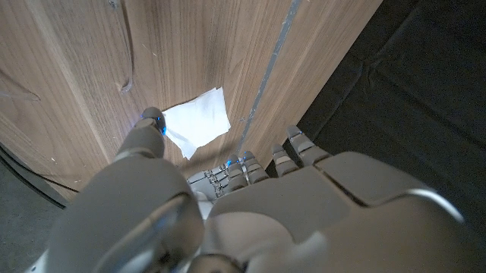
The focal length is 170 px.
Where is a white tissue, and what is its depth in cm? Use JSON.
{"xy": [196, 118], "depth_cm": 39.4}
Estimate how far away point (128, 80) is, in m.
0.275
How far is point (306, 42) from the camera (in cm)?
39.5
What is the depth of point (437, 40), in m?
0.313
